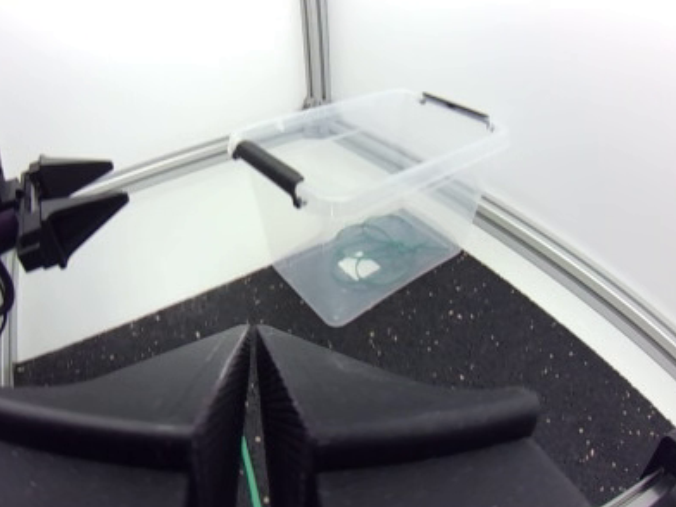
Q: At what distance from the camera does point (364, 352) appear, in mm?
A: About 399 mm.
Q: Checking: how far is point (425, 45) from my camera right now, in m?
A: Around 0.584 m.
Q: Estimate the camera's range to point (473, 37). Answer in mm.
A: About 503 mm.
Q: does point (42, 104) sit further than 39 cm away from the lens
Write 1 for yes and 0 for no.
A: 1
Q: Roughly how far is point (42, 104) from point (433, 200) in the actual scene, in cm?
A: I get 64.8 cm.
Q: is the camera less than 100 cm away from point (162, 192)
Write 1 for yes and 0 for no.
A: 1
